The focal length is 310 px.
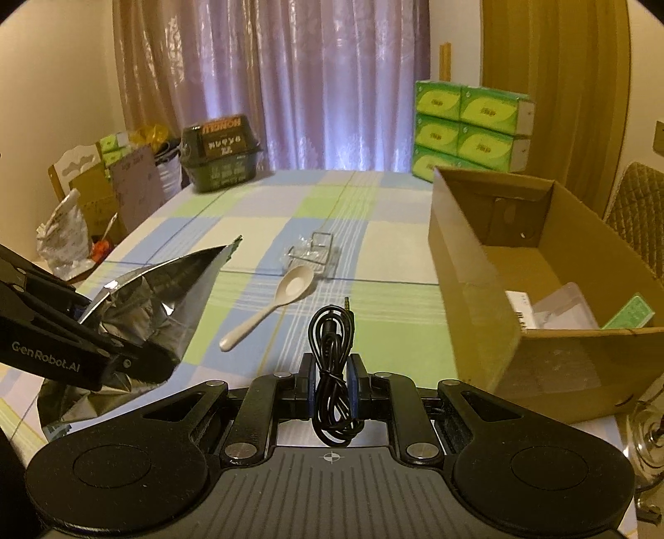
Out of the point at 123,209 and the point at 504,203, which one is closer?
the point at 504,203

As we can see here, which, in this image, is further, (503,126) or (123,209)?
(123,209)

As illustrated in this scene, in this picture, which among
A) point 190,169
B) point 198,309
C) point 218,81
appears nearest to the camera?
point 198,309

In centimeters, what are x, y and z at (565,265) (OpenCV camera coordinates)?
(35.5, -3.4, 37.2)

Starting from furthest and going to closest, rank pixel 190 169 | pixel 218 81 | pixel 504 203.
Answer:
pixel 218 81, pixel 190 169, pixel 504 203

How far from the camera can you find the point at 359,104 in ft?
4.484

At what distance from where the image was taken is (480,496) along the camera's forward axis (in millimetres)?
40

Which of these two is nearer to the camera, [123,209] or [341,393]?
[341,393]

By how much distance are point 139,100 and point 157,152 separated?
1.801ft

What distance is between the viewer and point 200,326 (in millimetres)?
358

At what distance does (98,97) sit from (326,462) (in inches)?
89.24

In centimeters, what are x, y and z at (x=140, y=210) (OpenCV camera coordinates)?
(-87.1, -35.2, 119.9)

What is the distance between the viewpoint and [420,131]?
2.150ft

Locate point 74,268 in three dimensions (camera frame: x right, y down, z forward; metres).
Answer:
(-0.965, -0.070, 0.872)

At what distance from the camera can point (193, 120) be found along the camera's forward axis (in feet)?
4.761

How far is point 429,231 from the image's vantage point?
1.533ft

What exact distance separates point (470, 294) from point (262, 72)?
5.133 ft

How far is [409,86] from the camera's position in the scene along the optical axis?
4.097 feet

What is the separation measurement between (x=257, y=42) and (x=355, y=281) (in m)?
1.481

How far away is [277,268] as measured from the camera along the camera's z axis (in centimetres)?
44.8

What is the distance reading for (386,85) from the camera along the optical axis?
1273 millimetres

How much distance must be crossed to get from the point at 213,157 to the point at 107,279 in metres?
0.374

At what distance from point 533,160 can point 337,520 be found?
0.902 m
